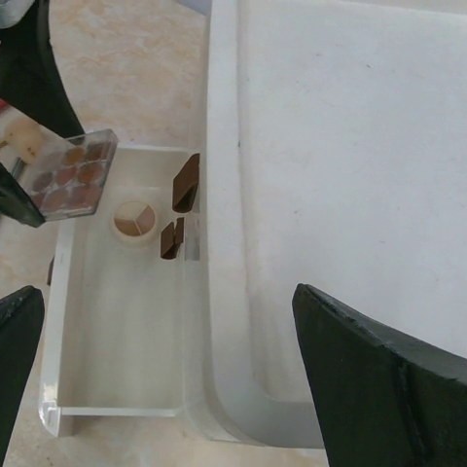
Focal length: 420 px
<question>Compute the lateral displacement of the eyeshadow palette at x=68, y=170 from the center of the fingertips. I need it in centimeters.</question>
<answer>7.6 centimeters to the left.</answer>
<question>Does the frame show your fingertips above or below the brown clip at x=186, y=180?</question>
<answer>The fingertips appear below the brown clip at x=186, y=180 in the frame.</answer>
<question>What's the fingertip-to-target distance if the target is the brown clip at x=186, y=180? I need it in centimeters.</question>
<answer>It measures 10.5 centimeters.</answer>
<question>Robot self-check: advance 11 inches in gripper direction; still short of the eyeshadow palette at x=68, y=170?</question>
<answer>No.</answer>
